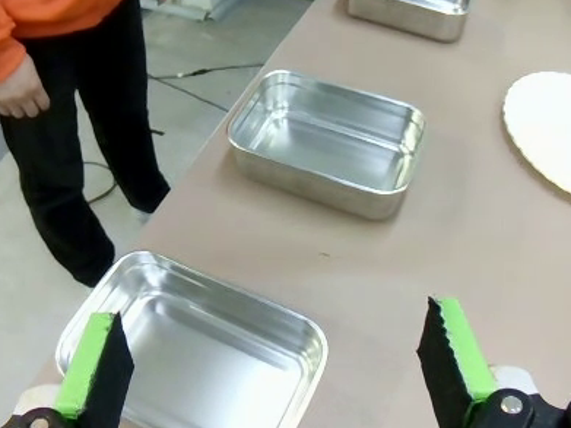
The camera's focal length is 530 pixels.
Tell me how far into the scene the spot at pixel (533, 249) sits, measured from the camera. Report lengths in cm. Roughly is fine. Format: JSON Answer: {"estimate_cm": 50}
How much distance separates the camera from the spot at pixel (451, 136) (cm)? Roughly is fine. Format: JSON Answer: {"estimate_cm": 59}
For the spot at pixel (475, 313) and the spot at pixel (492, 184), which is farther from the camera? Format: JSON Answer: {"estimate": "spot at pixel (492, 184)"}
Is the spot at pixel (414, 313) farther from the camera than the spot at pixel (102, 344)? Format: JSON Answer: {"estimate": true}
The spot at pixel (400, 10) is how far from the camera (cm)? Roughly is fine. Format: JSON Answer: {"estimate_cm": 68}
